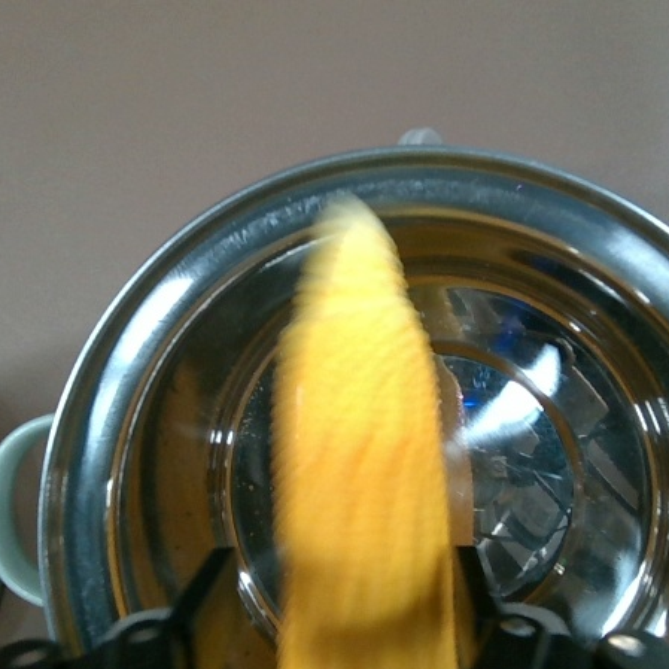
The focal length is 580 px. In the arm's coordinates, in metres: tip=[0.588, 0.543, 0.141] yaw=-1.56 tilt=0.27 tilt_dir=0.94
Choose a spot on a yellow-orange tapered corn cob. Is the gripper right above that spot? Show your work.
Yellow-orange tapered corn cob: pixel (350, 492)
Spot straight below the gripper: (347, 569)
Offset right in the image ~ 0.001 m
Offset up in the image ~ 0.022 m
Image right, in the arm's axes = (cos(yaw), sin(yaw)) = (cos(-1.56), sin(-1.56)) = (0.011, -1.000)
Image up, in the arm's axes = (-sin(yaw), cos(yaw)) = (1.000, 0.011)
Move = offset right * image right + offset up * image up = 0.001 * (0.011, -1.000) + 0.022 * (1.000, 0.011) = (0.022, -0.001) m
Target = tip + move = (0.588, 0.543) + (0.022, -0.001) = (0.610, 0.542) m
Distance to move = sqrt(0.022**2 + (-0.001)**2) = 0.022 m
Lined up (within 0.02 m)? 0.022 >= 0.02, so no
